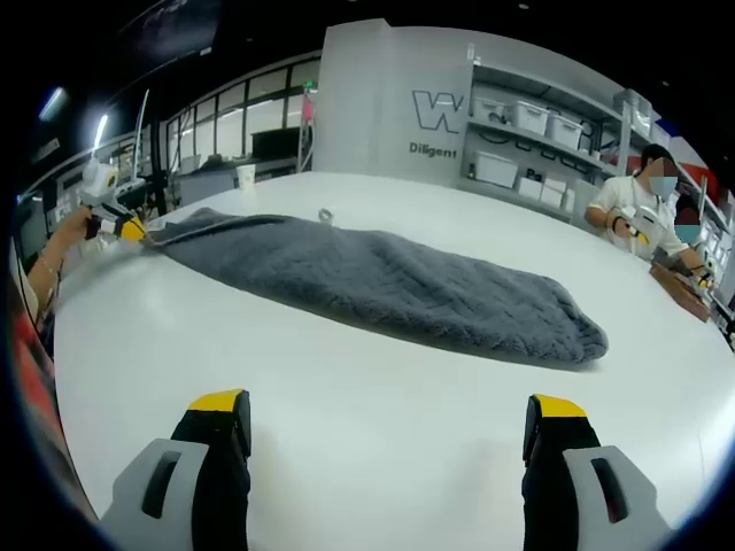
Q1. Camera distance of the table at pixel (379, 379)? Use cm. Return JSON.
A1. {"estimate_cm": 15.8}

Q2. Is distance camera to the towel at pixel (391, 287) smaller than 50 cm? Return JSON.
A2. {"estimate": true}

Q3. Relative to the camera, is point (374, 383) nearer than point (448, 280)? Return JSON.
A3. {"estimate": true}

